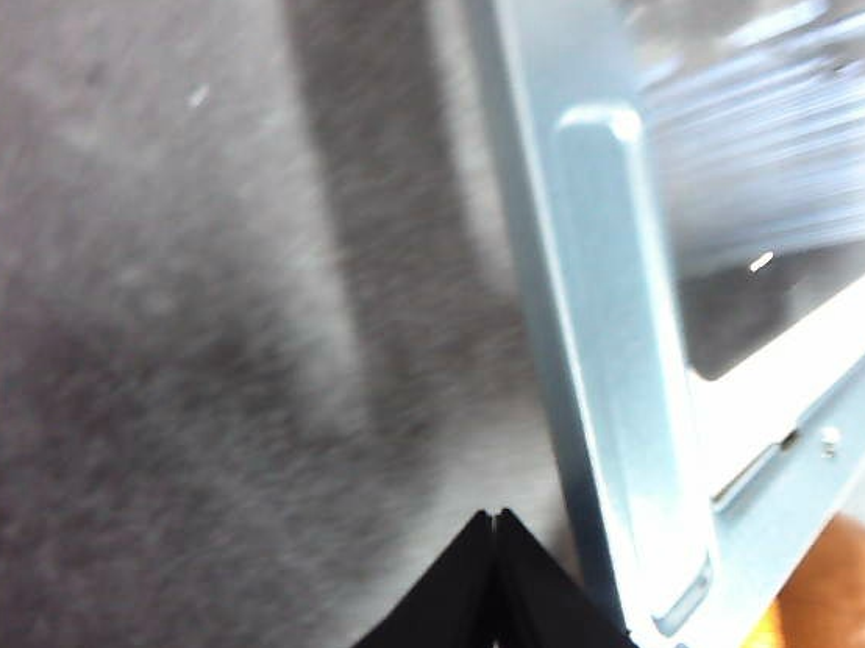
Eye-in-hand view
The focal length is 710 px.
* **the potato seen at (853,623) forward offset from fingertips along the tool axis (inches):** 2.2
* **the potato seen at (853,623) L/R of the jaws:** right
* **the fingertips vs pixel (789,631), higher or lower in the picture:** higher
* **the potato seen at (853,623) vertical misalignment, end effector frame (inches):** down by 2.7
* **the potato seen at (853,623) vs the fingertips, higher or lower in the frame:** lower
